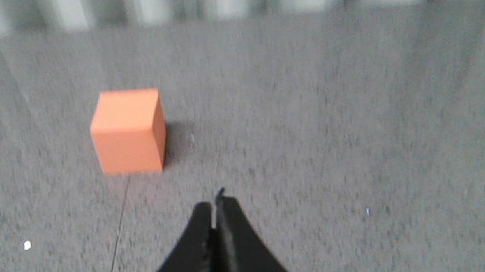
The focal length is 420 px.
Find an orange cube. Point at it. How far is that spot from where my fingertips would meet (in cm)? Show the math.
Where the fingertips would meet: at (219, 231), depth ≈ 11.7 cm
Orange cube: at (127, 128), depth ≈ 39.1 cm
Forward = object depth − fingertip depth = 39.1 − 11.7 = 27.4 cm
Right of the fingertips ≈ -7.9 cm
Down from the fingertips ≈ -2.1 cm
Distance = √(forward² + right² + down²) = √(27.4² + (-7.9)² + (-2.1)²) = 28.6 cm
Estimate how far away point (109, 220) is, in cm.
38.4
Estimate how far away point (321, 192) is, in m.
0.390
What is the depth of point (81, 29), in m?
0.689
